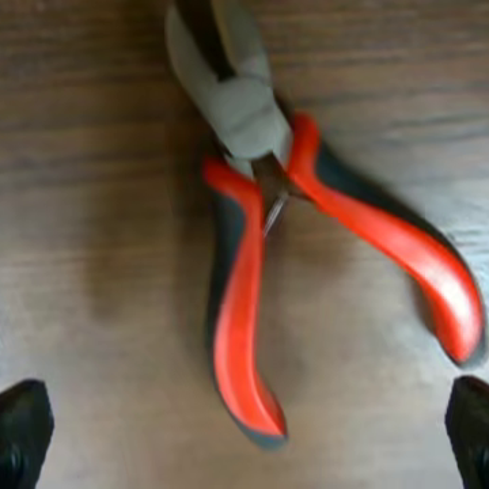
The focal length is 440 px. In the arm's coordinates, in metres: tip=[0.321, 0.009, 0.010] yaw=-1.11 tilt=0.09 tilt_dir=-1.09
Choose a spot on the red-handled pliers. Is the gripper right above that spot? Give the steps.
Red-handled pliers: at (219, 61)
Going straight down, the gripper lands at: (244, 365)
Gap right in the image ≈ -0.004 m
Gap up in the image ≈ 0.067 m
Image right, in the arm's axes = (cos(yaw), sin(yaw)) = (cos(-1.11), sin(-1.11)) = (0.445, -0.896)
Image up, in the arm's axes = (-sin(yaw), cos(yaw)) = (0.896, 0.445)
Move = gap right × image right + gap up × image up = -0.004 × (0.445, -0.896) + 0.067 × (0.896, 0.445) = (0.058, 0.033) m
New position = tip + move = (0.321, 0.009) + (0.058, 0.033) = (0.379, 0.042) m
Distance to move = √(0.058² + 0.033²) = 0.067 m
Lined up (within 0.02 m)? 0.067 ≥ 0.02, so no
